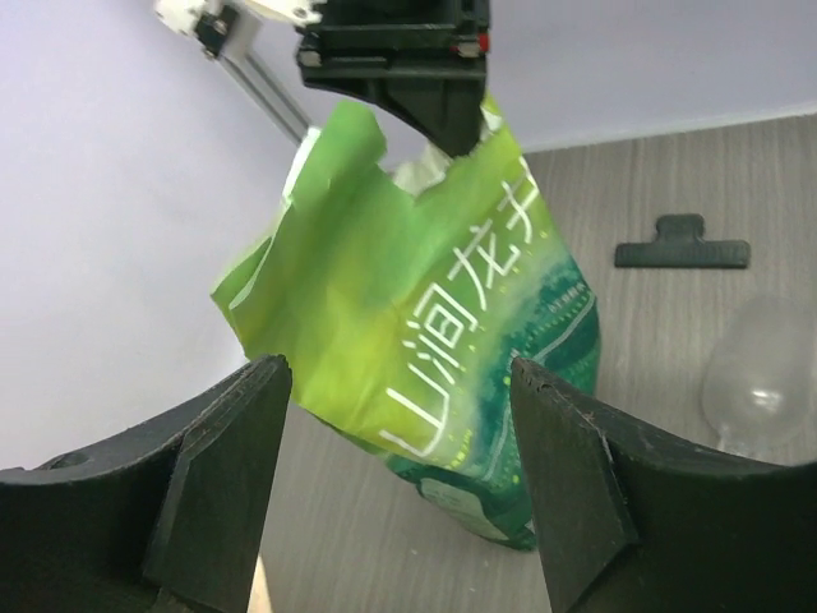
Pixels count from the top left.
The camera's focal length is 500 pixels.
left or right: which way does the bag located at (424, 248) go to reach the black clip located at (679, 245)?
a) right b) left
a) right
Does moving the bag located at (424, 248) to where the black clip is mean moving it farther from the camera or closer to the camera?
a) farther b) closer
a) farther
